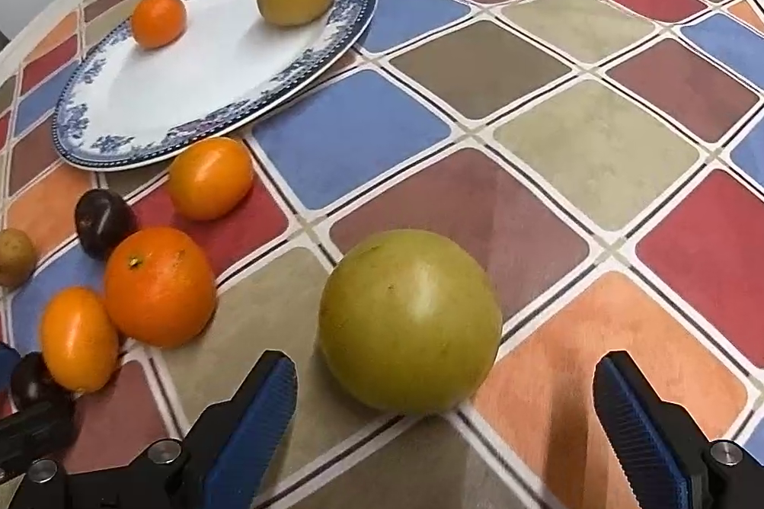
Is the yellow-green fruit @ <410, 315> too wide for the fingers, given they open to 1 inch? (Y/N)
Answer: Y
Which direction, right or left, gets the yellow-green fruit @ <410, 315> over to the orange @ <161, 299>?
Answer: left
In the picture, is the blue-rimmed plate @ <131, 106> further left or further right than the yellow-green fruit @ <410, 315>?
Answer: left
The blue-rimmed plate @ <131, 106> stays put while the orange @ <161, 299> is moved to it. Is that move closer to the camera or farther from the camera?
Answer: farther
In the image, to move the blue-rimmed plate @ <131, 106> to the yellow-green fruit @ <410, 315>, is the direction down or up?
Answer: down
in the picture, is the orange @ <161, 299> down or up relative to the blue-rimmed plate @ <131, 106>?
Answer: down
